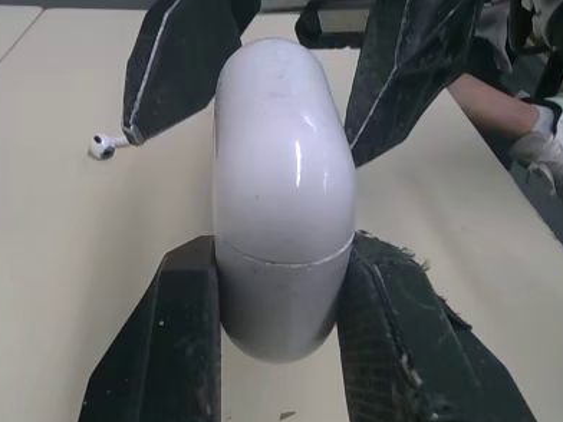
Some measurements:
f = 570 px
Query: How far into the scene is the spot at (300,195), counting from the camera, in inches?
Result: Its depth is about 3.0 in.
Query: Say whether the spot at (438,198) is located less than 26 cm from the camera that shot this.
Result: no
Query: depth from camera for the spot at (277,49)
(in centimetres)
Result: 9.7 cm from the camera.
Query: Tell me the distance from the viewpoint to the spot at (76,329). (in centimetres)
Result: Maybe 25.4 cm.
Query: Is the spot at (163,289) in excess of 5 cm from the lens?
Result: yes
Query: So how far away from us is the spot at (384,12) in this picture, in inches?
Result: Somewhere near 4.5 in.
